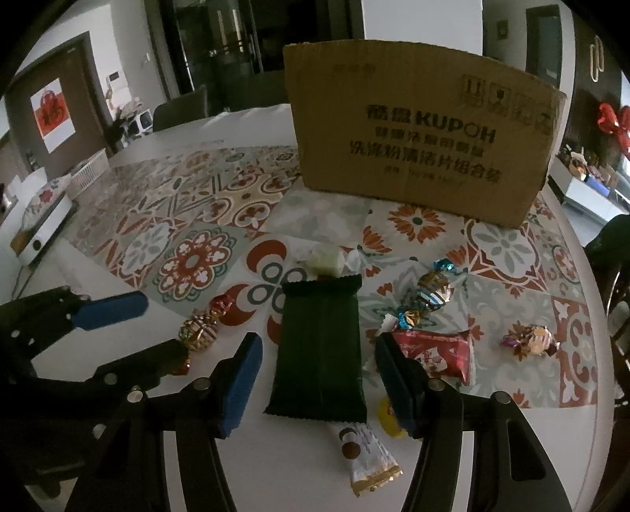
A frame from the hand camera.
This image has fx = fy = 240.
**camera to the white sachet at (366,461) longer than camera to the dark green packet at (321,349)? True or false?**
False.

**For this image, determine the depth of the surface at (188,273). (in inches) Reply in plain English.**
From where the picture was taken, the surface at (188,273) is about 7.6 inches away.

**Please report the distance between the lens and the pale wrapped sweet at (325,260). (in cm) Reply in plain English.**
The distance from the camera to the pale wrapped sweet at (325,260) is 17.2 centimetres.

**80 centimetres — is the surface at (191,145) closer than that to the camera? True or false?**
True.

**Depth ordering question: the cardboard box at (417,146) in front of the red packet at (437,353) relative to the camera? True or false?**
False.

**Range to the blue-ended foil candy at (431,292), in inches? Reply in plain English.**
Seen from the camera, the blue-ended foil candy at (431,292) lies at a depth of 5.5 inches.

